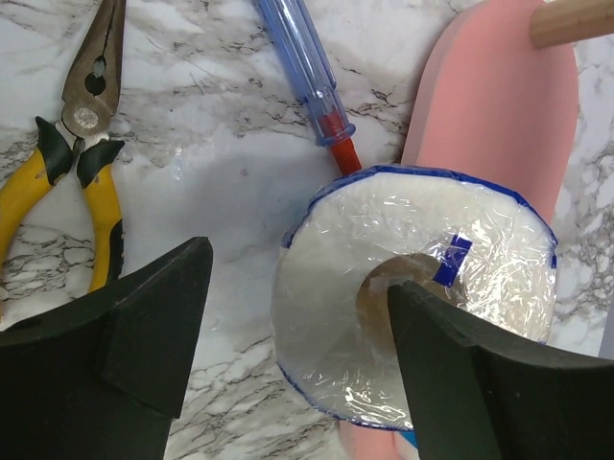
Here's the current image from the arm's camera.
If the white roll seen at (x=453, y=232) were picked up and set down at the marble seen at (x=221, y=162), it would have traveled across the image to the left.
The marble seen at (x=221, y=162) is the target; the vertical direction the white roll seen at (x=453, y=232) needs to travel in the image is up.
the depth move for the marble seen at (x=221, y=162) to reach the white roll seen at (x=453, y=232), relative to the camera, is closer
